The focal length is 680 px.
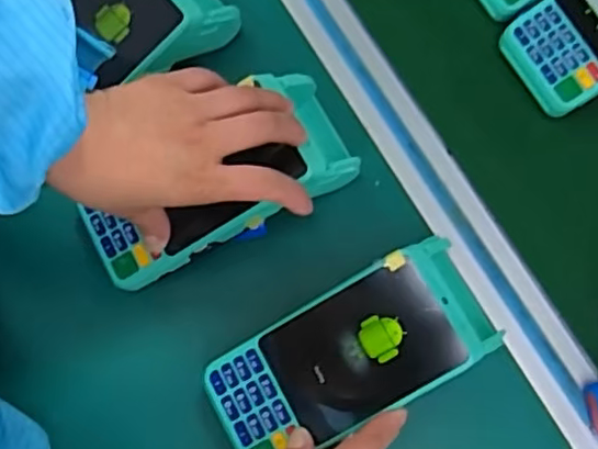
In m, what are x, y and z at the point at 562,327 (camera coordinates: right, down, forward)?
(0.172, 0.067, 0.440)

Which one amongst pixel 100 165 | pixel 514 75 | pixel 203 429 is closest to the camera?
pixel 100 165

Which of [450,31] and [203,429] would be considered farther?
[450,31]

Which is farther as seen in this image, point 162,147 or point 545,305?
point 545,305

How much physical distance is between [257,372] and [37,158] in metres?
0.17

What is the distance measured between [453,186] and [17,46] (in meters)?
0.29

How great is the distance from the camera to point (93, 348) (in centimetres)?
43.0

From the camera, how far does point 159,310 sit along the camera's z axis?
1.426 ft

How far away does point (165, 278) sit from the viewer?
17.24 inches

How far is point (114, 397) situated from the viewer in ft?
1.39

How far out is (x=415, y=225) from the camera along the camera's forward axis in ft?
1.47

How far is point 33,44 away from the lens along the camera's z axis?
290mm

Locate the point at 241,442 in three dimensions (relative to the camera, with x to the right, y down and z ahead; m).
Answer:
(-0.032, 0.123, 0.387)

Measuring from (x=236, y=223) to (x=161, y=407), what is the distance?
124mm

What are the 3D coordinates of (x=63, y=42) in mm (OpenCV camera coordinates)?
(-102, -79, 295)

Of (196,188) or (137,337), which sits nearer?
(196,188)

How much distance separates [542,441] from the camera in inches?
16.84

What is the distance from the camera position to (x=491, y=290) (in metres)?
0.44

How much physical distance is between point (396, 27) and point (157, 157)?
0.815ft

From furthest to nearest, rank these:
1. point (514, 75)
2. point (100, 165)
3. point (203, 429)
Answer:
point (514, 75), point (203, 429), point (100, 165)

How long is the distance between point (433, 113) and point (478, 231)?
0.10m

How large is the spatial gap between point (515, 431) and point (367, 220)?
16.4cm

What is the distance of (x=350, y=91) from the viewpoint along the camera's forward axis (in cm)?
47.6
